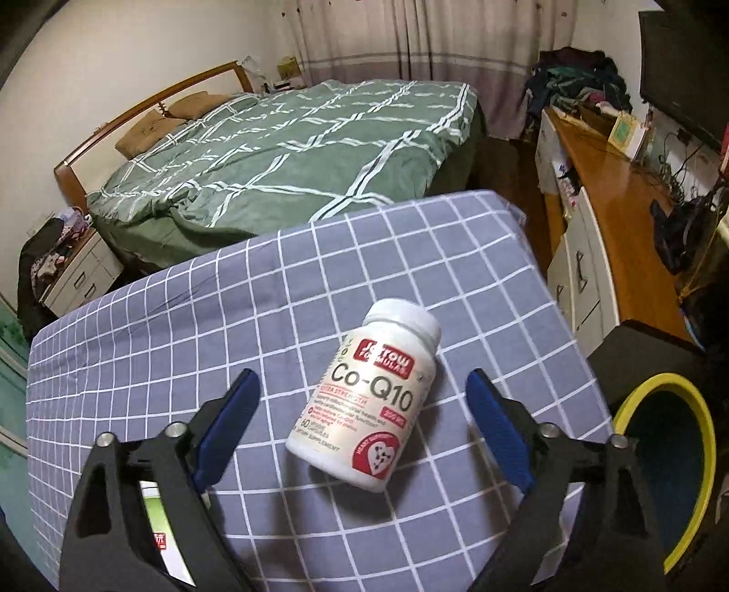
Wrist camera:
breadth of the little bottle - 4.4 centimeters
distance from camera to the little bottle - 9.8 centimeters
